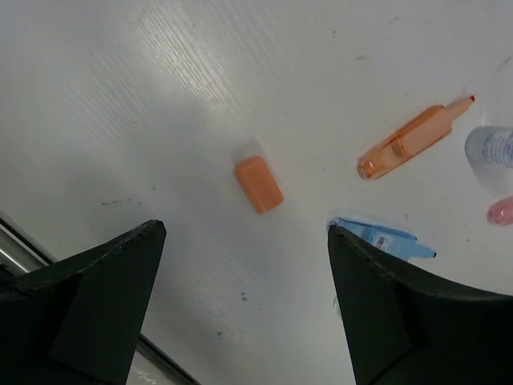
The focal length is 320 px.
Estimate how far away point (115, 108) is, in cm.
21.2
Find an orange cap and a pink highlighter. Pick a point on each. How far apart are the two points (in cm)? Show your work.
Orange cap: at (253, 176), depth ≈ 22.6 cm
Pink highlighter: at (499, 216), depth ≈ 29.3 cm
Gap in the image plane ≈ 23.3 cm
Depth gap = 29.3 - 22.6 = 6.7 cm
Distance = sqrt(gap in the image plane^2 + depth gap^2) = sqrt(23.3^2 + 6.7^2) = 24.2 cm
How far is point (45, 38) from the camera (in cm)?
19.4
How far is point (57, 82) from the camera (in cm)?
20.1
